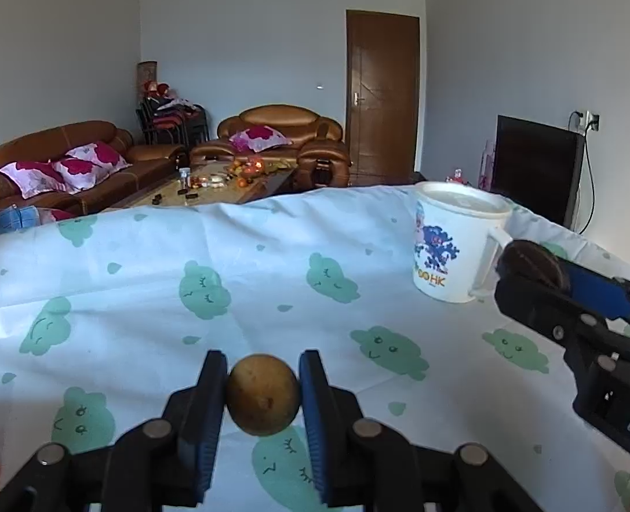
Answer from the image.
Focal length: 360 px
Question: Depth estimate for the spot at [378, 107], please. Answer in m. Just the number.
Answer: 3.96

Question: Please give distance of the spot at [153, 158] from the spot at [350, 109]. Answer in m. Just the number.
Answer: 2.33

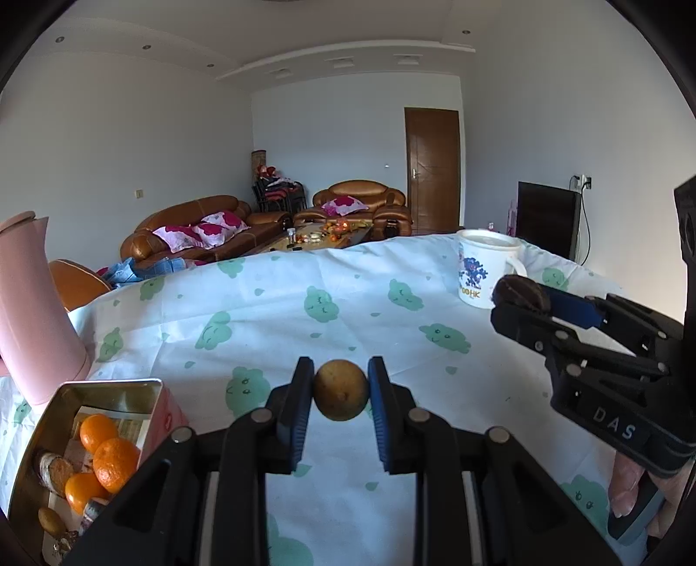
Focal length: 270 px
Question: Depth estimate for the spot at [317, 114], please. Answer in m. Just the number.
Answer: 3.61

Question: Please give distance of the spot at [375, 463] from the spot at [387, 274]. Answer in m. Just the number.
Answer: 0.28

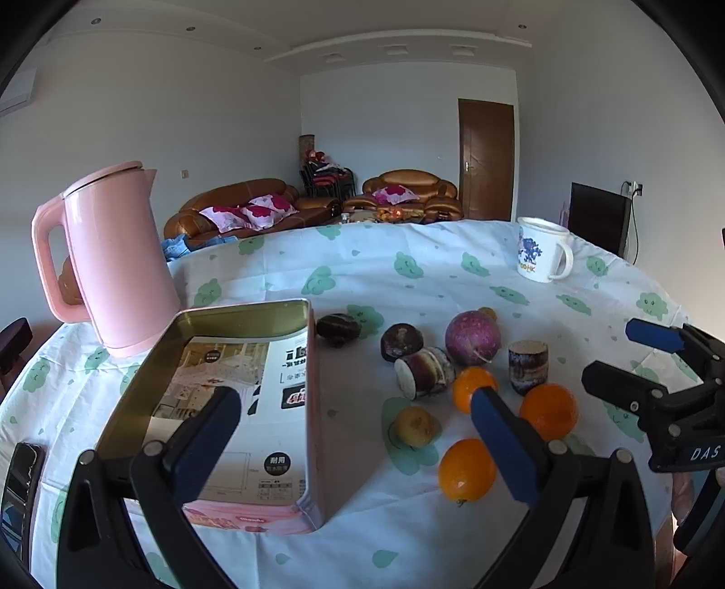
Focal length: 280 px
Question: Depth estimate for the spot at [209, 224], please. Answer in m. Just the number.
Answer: 2.16

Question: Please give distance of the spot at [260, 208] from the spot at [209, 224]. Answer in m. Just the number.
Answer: 0.62

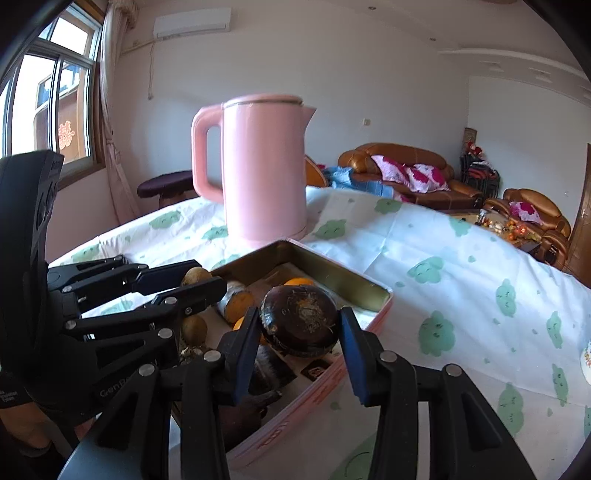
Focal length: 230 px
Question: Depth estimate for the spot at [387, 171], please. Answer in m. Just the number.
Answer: 2.16

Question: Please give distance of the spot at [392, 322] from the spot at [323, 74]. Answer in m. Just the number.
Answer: 2.79

